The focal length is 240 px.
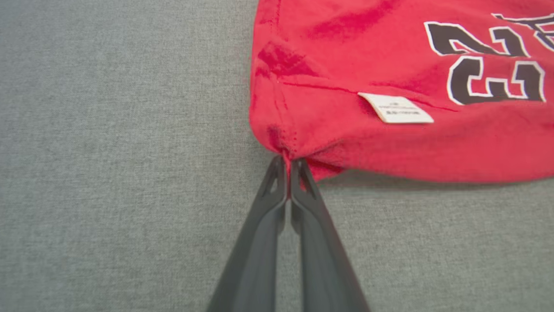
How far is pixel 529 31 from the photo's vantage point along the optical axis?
0.194m

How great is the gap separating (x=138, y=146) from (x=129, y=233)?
51 mm

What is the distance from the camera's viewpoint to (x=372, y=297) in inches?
5.00

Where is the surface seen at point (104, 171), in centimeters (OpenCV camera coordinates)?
(-10.1, 0.9, 13.8)

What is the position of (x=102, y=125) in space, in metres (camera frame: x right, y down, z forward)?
(-0.110, -0.020, 0.148)

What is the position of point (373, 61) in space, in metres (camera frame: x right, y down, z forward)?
(0.073, -0.071, 0.175)

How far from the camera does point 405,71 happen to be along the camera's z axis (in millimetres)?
167

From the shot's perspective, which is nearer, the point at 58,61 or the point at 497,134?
the point at 497,134

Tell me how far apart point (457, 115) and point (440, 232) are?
73 mm

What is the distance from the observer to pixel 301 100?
0.137 metres

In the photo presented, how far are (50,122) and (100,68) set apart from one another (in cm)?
4.8

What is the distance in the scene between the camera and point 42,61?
17.0cm

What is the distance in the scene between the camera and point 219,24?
0.185 metres

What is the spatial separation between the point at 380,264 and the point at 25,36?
312mm

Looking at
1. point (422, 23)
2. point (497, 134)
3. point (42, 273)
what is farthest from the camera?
point (422, 23)

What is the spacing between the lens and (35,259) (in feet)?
0.400

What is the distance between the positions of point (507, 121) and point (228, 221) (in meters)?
0.188

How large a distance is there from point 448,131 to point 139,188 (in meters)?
0.185

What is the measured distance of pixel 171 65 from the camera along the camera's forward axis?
0.167 meters

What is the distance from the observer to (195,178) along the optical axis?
0.139 metres

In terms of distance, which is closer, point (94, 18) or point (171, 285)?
point (171, 285)

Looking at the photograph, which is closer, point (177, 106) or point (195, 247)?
point (195, 247)

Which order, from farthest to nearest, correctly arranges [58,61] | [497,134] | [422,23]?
[422,23], [58,61], [497,134]
